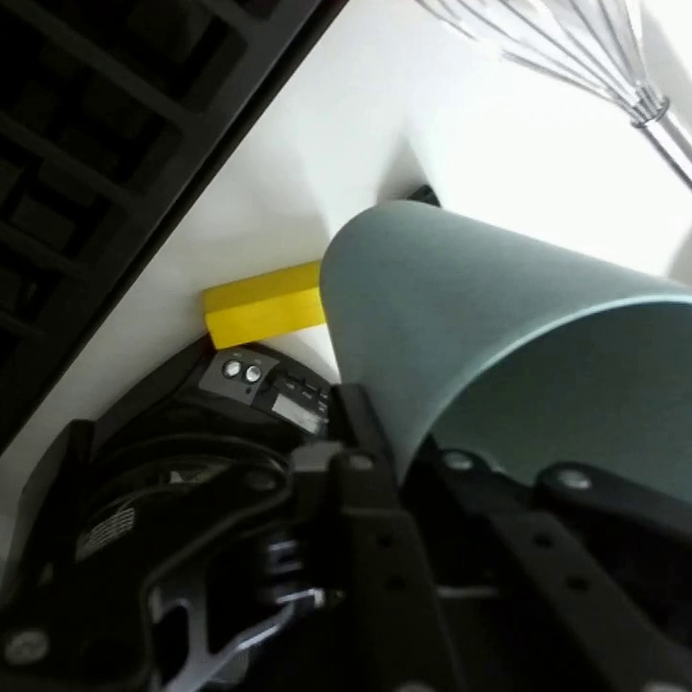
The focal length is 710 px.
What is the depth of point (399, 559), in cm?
9.3
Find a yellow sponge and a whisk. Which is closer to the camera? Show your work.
Yellow sponge: pixel (264, 306), depth ≈ 39.9 cm
Whisk: pixel (572, 39), depth ≈ 34.0 cm
Comparison: 34.0 < 39.9
Answer: whisk
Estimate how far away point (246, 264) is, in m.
0.412
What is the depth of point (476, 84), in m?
0.355
